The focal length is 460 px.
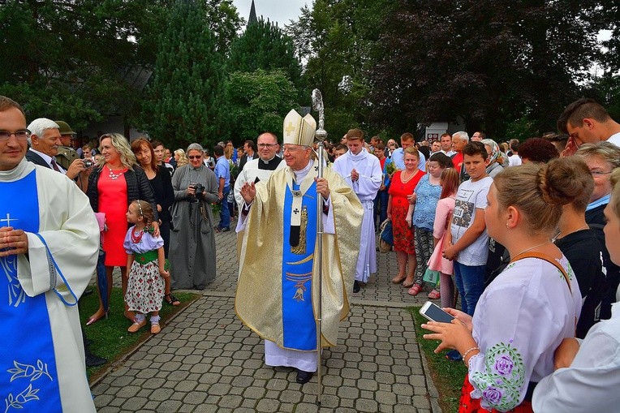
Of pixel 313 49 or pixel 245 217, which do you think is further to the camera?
pixel 313 49

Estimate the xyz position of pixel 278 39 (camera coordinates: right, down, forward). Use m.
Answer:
(-2.00, -10.68, 29.08)

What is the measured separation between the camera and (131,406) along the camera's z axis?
11.5 feet

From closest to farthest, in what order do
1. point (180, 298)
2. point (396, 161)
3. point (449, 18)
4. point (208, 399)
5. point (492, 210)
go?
point (492, 210) < point (208, 399) < point (180, 298) < point (396, 161) < point (449, 18)

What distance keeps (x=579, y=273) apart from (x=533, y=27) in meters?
20.8

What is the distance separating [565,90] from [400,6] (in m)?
8.40

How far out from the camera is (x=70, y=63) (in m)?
18.0

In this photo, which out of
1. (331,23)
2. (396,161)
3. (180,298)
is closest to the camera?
(180,298)

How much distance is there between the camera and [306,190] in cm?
408

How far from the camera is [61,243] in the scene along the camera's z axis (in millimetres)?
2545

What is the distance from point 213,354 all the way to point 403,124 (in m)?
21.1

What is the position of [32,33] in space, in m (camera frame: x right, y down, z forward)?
(-9.55, -5.95, 15.68)

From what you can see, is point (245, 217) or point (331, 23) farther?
point (331, 23)

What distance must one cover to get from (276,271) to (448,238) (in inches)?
71.2

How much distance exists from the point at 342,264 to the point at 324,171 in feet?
2.93

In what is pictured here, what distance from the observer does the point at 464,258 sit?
4215 mm

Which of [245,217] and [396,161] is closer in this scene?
[245,217]

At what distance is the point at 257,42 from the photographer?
28500 mm

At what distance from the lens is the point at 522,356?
1.64m

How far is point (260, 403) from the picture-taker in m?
3.54

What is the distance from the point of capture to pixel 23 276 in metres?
2.44

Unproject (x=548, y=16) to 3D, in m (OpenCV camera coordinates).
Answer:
(9.59, -7.62, 18.27)

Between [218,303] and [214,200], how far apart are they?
144 centimetres
